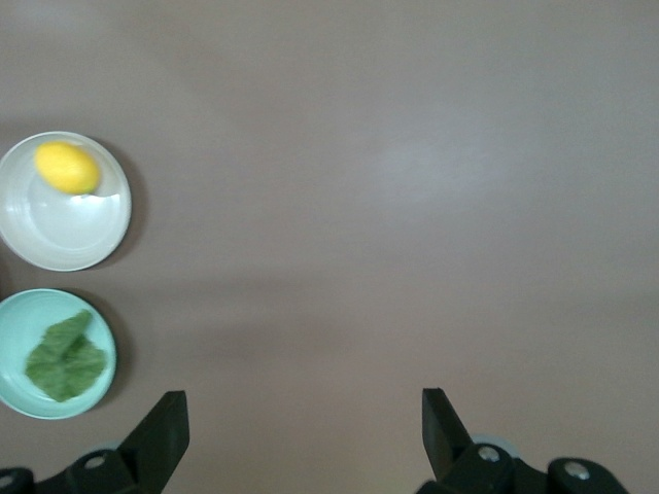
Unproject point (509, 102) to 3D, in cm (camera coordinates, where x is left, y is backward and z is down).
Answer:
(-25.0, -55.9, -20.7)

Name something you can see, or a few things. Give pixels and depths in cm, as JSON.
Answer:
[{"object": "lemon", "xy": [67, 168], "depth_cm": 51.0}]

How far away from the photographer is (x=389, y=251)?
0.582 m

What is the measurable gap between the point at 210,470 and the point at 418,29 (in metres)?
0.727

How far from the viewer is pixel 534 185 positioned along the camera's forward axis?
1.871ft

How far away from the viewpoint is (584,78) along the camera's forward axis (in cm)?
55.5

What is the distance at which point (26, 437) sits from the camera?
0.617 meters

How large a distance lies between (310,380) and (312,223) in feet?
0.775

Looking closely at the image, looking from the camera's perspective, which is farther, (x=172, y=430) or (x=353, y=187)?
(x=353, y=187)

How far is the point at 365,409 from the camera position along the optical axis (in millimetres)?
606

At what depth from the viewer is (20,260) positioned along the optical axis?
0.587 metres

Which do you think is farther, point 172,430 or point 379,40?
point 379,40

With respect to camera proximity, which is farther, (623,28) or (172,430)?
(623,28)

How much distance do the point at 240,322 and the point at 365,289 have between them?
192 millimetres

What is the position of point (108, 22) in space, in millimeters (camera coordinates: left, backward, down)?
(314, -554, -318)

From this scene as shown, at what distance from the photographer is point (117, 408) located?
61.1 centimetres

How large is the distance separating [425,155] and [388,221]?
0.107 m

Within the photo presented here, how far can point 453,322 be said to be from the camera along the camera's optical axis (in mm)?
592
